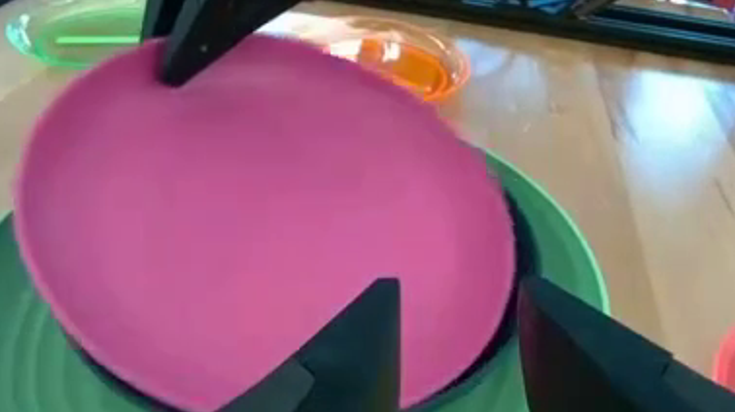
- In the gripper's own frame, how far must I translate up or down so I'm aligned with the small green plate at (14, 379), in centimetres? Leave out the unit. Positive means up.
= -8.6
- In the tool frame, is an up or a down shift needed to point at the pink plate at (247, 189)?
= down
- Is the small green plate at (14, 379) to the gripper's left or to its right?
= left
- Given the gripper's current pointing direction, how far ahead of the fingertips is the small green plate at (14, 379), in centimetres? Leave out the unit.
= 9.3
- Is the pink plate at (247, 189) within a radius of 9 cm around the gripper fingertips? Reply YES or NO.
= NO.
